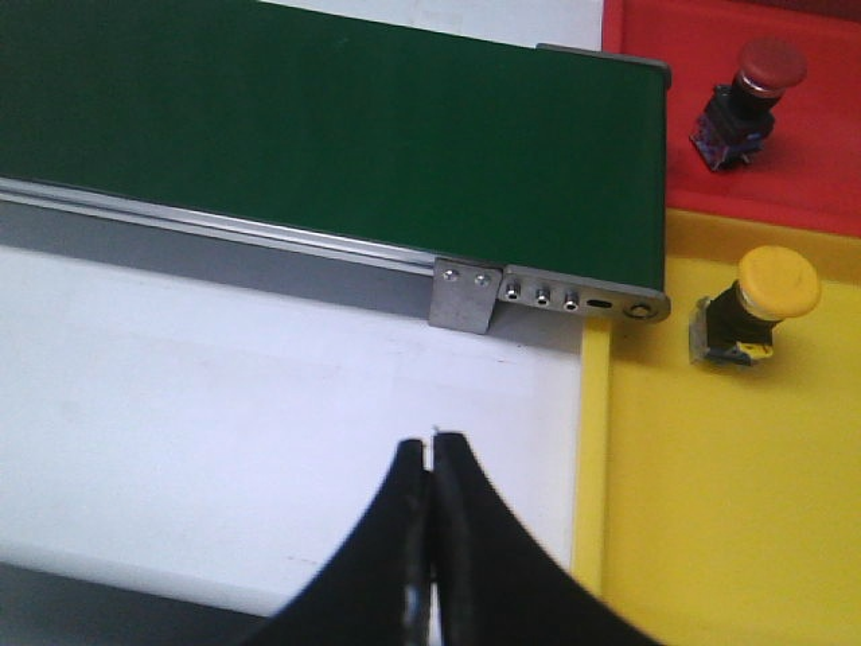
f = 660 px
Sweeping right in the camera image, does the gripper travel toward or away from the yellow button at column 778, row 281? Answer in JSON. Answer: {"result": "toward"}
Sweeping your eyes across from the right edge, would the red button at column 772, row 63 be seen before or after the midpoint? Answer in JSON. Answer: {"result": "before"}
